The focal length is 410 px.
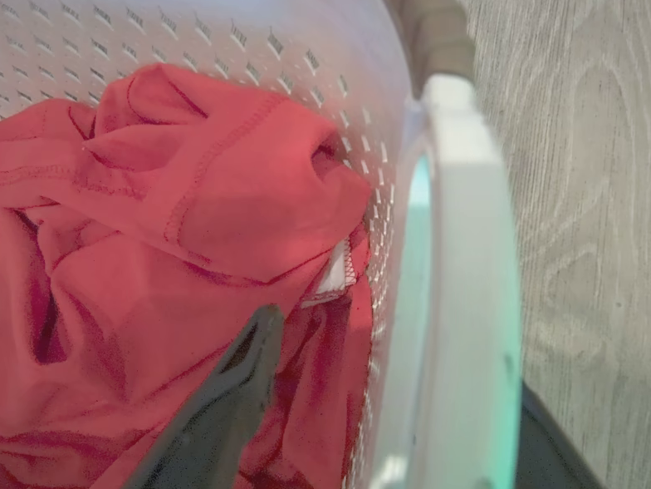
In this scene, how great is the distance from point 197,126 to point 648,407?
24.0cm

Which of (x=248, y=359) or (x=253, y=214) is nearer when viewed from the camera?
(x=248, y=359)

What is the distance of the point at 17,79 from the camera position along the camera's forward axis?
0.171 meters

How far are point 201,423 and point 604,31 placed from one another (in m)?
0.286

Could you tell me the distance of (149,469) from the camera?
6.4 centimetres

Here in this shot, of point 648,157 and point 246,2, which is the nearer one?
point 246,2

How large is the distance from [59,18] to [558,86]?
0.780ft

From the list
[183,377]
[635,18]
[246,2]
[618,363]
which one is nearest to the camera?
[246,2]

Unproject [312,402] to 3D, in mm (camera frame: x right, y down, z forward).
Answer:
(-5, 62, 161)

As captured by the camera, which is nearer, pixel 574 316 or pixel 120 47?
pixel 120 47

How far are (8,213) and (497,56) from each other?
262 mm

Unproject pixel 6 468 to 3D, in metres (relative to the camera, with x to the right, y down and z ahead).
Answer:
(-0.132, 0.092, 0.172)

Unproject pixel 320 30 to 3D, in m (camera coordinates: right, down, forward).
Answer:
(-0.001, -0.057, 0.109)

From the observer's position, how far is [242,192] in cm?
13.7

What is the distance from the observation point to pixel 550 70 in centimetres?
22.7

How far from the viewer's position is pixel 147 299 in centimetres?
16.0

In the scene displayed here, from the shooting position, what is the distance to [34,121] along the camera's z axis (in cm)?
18.0

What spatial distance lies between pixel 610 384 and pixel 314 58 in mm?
203

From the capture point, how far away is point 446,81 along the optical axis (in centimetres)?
6.5

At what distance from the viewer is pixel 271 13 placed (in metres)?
0.115

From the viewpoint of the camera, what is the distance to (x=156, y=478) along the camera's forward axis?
0.209 feet

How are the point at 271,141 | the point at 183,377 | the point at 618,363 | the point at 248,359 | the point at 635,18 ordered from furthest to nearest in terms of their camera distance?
the point at 635,18 → the point at 618,363 → the point at 183,377 → the point at 271,141 → the point at 248,359

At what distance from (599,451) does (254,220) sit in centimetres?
19.6
